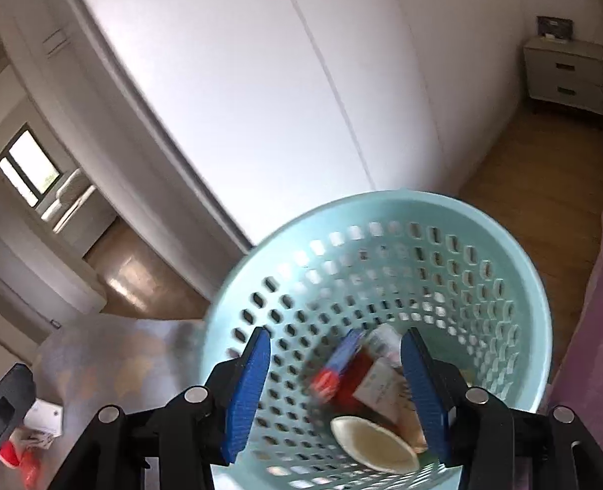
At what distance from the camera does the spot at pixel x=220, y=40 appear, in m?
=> 0.439 metres.
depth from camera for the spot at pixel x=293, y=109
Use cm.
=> 58.3 centimetres.
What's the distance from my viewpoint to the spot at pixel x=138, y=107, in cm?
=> 43.2 centimetres.
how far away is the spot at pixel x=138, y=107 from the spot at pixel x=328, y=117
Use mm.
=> 400 millimetres.
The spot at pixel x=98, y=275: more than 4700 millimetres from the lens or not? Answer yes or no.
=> No.
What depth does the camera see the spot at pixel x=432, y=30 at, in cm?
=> 74.9 centimetres.
